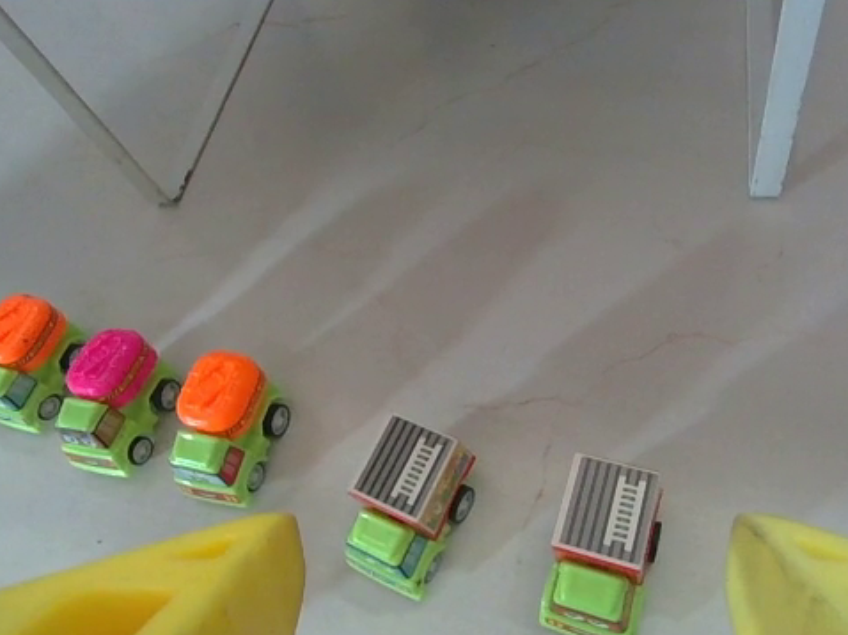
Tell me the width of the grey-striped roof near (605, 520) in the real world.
I'd say 26 mm.
